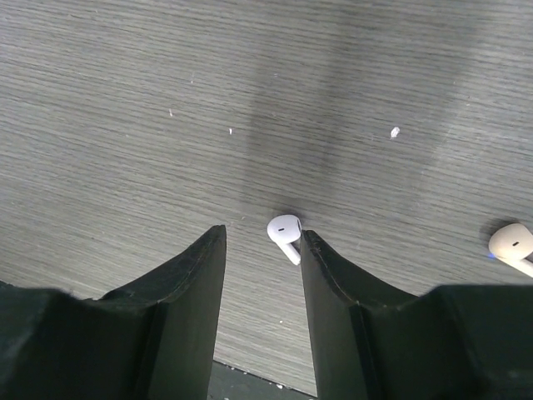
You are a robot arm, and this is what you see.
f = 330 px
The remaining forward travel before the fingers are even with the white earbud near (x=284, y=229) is 1.7 cm.
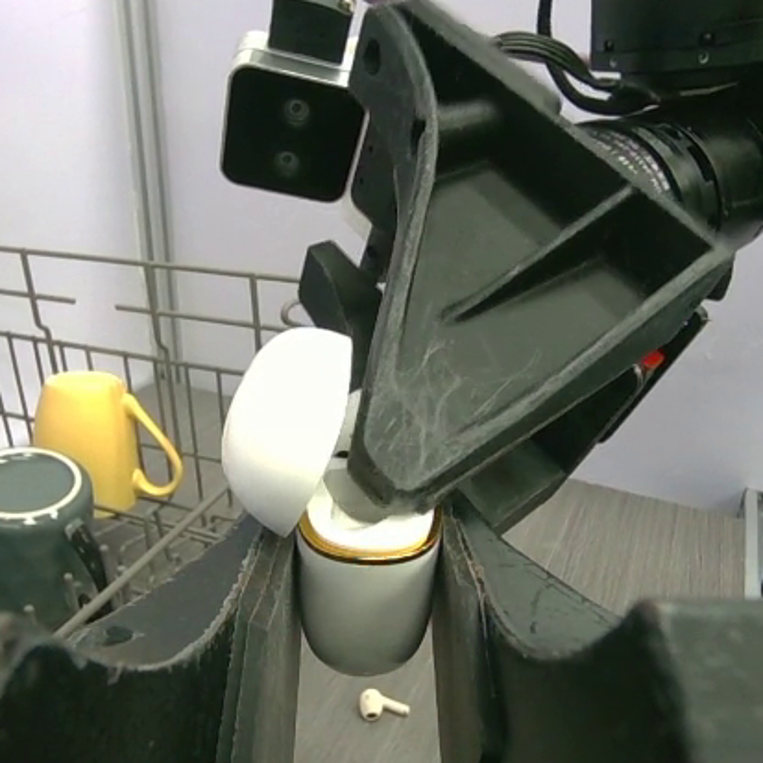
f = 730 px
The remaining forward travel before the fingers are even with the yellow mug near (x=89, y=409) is 26.8 cm.
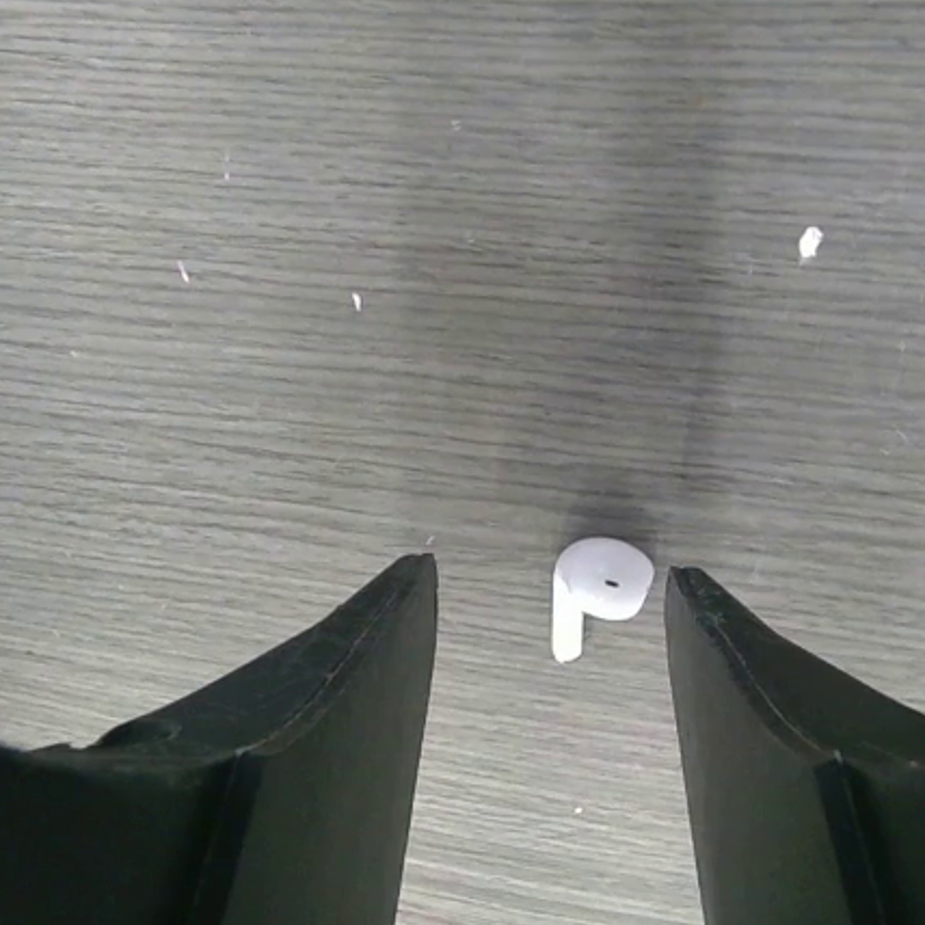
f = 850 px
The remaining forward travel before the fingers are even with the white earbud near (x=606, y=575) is 0.6 cm.
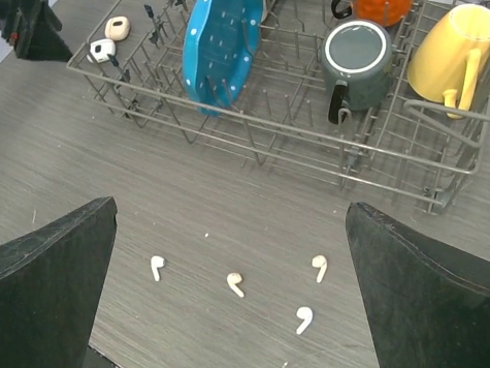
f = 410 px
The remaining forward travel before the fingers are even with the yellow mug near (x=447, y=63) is 30.3 cm.
